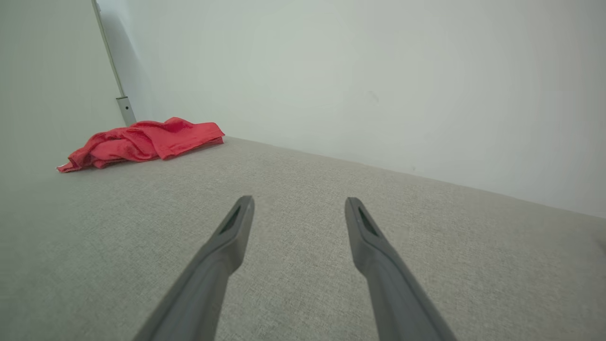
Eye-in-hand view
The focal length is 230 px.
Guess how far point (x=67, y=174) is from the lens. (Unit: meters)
0.393 meters
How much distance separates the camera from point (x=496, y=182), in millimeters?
526 millimeters
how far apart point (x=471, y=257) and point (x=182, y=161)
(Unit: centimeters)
41.6 centimeters
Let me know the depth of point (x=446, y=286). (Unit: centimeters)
18.3 centimeters
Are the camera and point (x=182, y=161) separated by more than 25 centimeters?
yep
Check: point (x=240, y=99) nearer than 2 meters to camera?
yep
